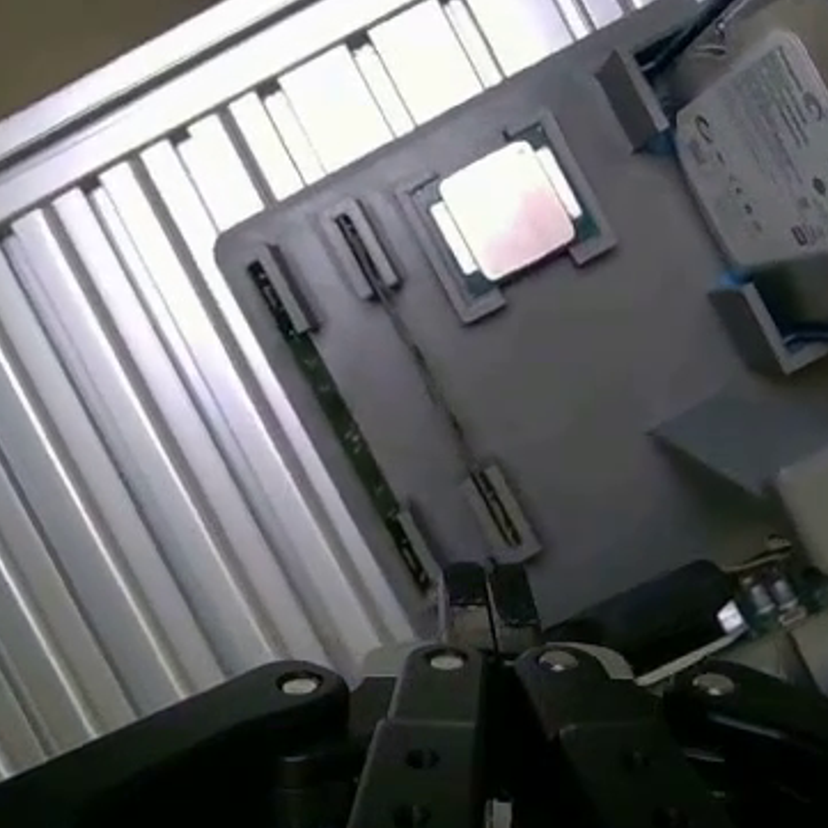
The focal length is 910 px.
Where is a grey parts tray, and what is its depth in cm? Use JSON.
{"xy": [563, 358], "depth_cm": 34.2}
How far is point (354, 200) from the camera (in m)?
0.319
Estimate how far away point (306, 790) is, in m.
0.099
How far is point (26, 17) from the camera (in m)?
1.151
